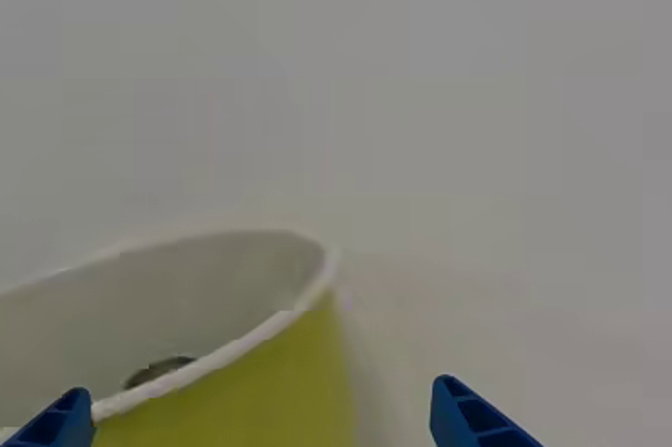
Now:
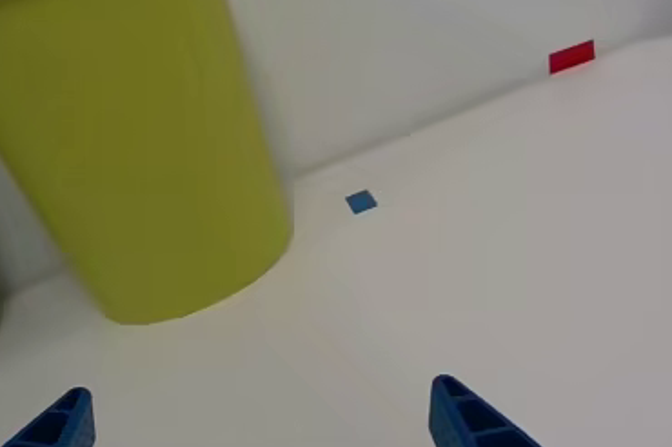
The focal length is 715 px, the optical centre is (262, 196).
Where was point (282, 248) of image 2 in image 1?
out of view
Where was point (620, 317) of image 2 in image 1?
out of view
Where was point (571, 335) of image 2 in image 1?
out of view
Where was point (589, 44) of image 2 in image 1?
out of view
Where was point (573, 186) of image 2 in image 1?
out of view
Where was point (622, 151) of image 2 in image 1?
out of view
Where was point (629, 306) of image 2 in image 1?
out of view
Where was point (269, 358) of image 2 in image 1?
out of view
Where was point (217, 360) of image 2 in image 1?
out of view
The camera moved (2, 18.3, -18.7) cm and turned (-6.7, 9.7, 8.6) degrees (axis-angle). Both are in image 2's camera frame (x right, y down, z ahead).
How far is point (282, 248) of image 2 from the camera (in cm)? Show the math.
In image 1: out of view, so can't triangulate
Estimated depth: about 51.7 cm
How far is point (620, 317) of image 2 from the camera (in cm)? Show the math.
In image 1: out of view, so can't triangulate
Estimated depth: about 32.4 cm
